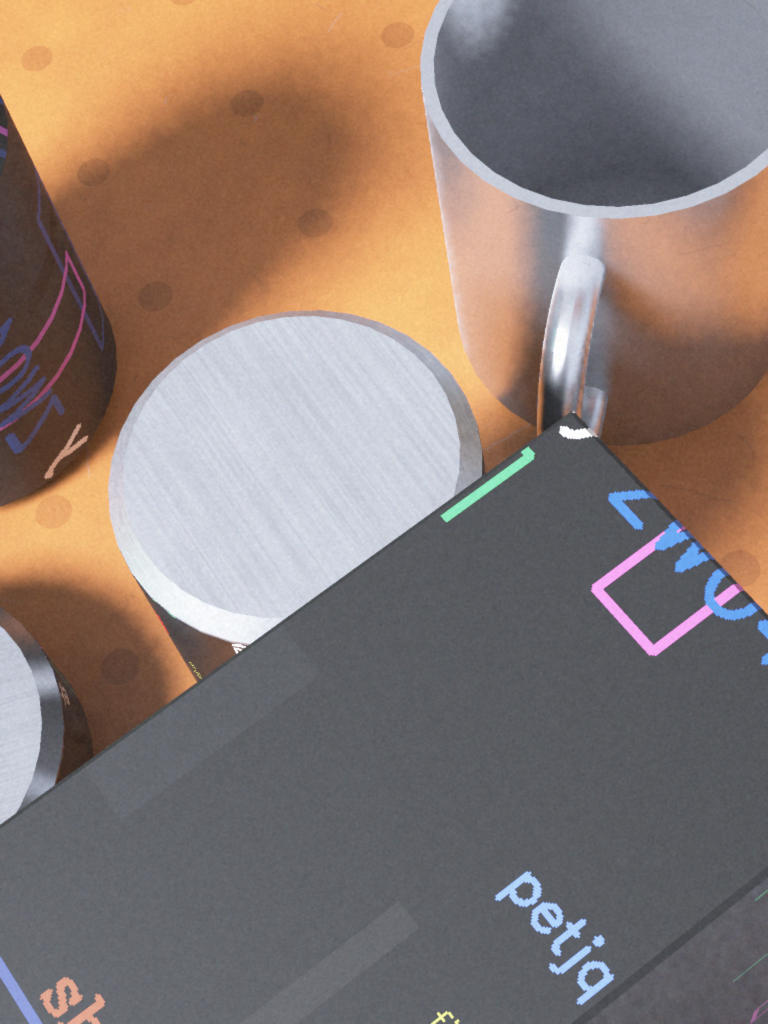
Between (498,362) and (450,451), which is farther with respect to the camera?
(498,362)

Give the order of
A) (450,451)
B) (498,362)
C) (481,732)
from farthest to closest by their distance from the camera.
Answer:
(498,362) > (450,451) > (481,732)

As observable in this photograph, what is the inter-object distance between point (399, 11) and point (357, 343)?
0.216 meters

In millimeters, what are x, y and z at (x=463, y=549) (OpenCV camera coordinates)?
(9, 4, 209)

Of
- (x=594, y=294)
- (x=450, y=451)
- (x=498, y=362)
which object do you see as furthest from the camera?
(x=498, y=362)

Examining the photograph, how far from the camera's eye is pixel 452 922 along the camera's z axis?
19.0cm

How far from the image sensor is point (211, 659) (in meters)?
0.347

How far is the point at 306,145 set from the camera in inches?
20.22

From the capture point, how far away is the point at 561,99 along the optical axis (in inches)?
18.17

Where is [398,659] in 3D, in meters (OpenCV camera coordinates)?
(0.002, 0.017, 0.204)

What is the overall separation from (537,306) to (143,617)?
0.130m

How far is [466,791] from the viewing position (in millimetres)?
196

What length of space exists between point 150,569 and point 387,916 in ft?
0.508

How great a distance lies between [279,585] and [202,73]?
251 millimetres

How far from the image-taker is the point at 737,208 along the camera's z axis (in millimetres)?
376

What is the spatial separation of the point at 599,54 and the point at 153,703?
0.199 meters

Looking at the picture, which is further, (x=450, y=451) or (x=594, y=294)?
(x=594, y=294)

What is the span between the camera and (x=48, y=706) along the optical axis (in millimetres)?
408

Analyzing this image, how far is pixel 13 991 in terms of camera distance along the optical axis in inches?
7.56

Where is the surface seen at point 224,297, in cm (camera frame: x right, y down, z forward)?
(-4.5, -6.0, 49.3)

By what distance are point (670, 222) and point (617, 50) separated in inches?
3.73

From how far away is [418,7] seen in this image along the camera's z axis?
0.532 metres
